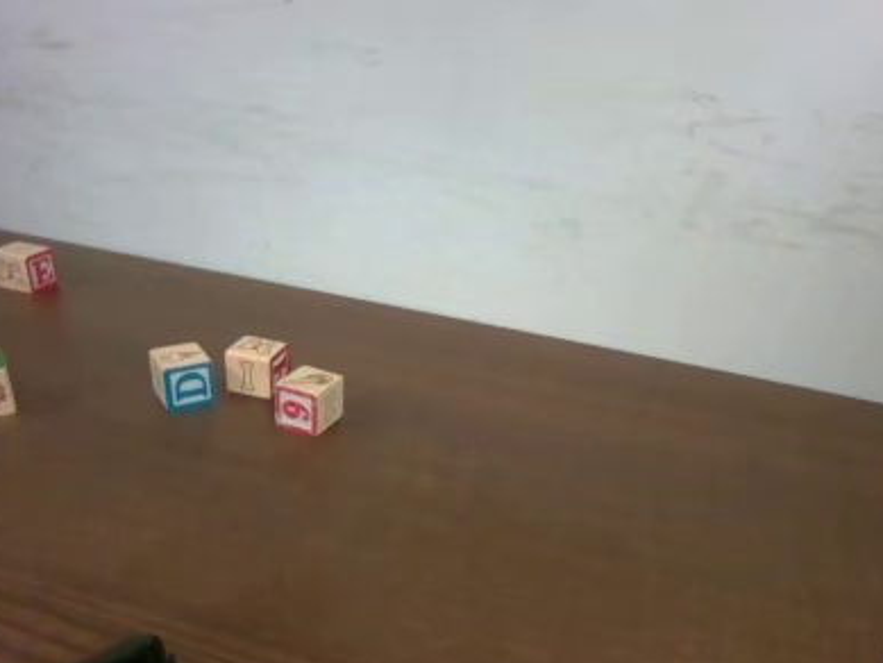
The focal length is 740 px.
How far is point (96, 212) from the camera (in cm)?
67.3
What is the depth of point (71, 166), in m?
0.66
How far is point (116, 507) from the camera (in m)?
0.38
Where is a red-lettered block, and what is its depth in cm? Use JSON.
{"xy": [309, 389], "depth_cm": 44.7}
